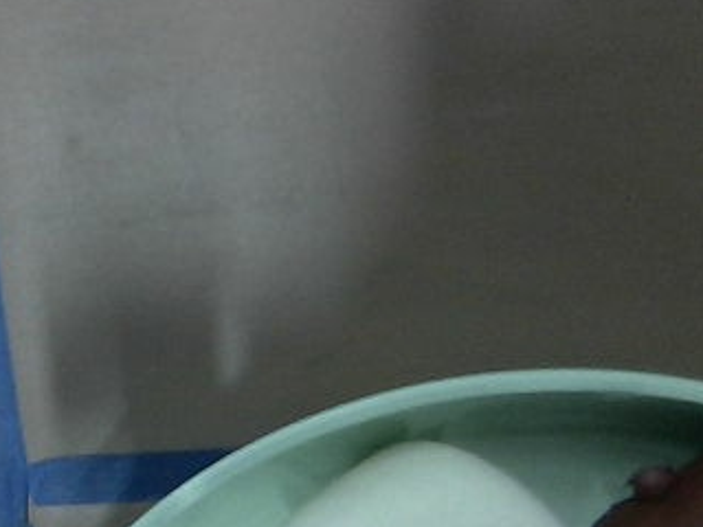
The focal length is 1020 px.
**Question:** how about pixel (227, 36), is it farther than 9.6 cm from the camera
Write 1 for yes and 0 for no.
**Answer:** 1

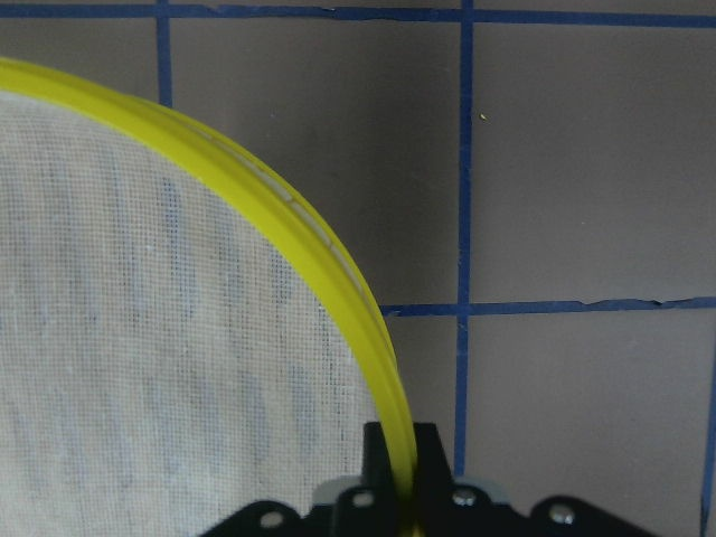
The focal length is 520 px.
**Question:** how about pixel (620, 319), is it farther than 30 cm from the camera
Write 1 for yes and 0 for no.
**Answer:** 1

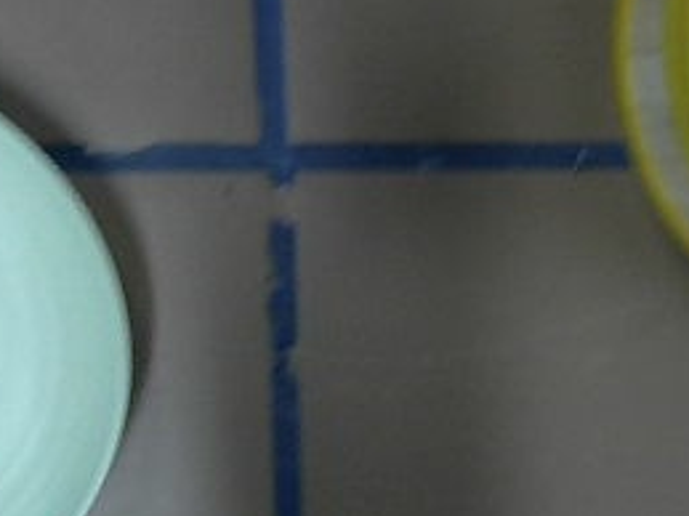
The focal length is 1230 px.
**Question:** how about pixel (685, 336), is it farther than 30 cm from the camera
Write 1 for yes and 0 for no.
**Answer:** 1

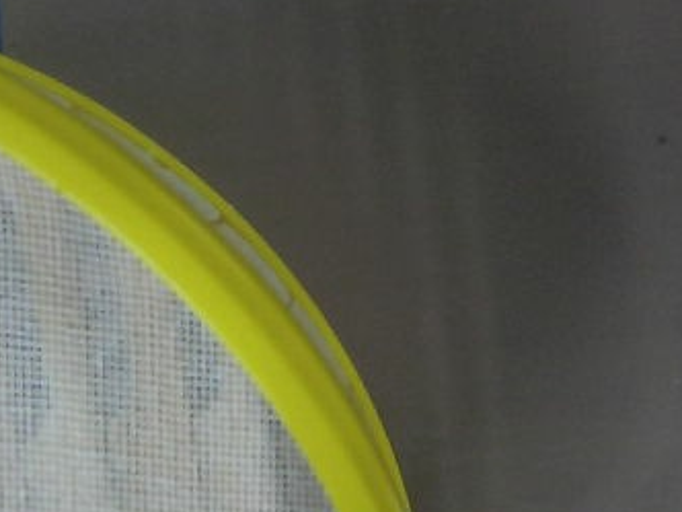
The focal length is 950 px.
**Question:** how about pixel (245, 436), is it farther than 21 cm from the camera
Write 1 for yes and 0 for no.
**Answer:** 0

